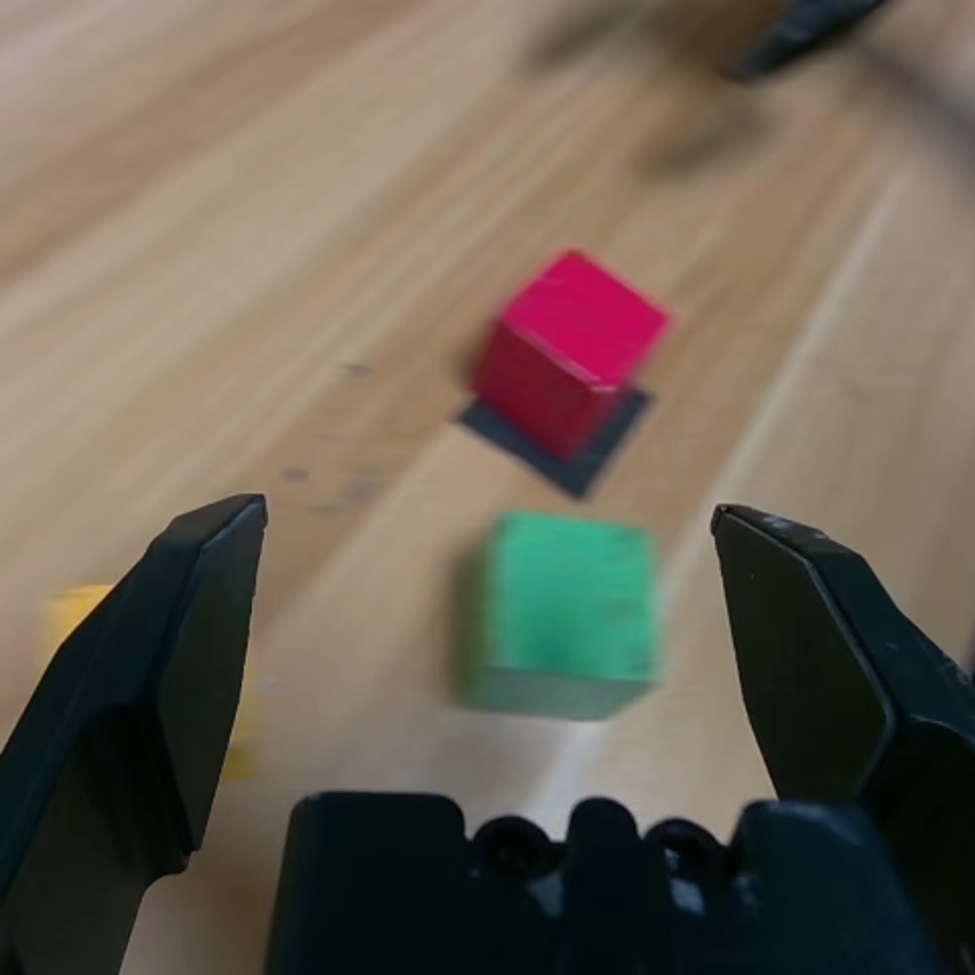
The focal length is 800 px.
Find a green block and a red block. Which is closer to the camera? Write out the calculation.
Green block: at (563, 628), depth ~ 18.1 cm
Red block: at (567, 346), depth ~ 22.1 cm
Depths: 18.1 < 22.1
Answer: green block
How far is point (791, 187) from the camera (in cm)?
33.3
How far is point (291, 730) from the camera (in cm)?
19.5
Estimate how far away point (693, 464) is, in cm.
25.6
